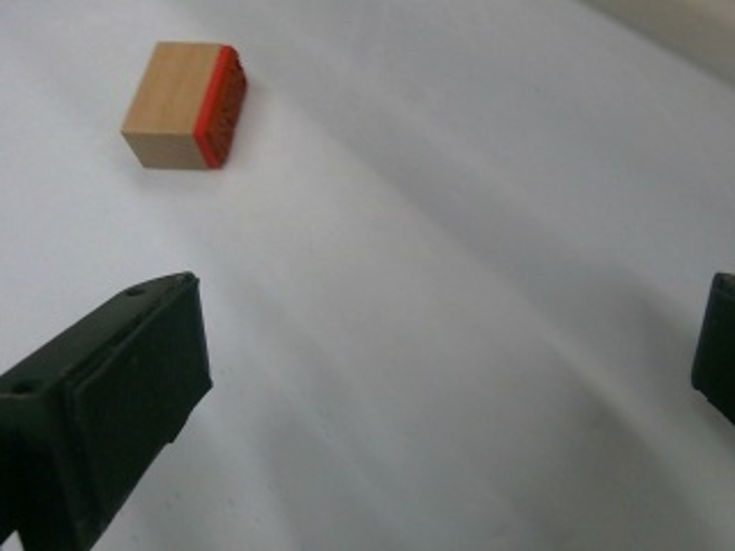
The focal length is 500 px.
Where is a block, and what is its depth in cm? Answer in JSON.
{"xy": [184, 106], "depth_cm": 13.4}
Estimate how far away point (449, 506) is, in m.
0.10
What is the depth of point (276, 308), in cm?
12.2
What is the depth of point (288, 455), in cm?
10.7
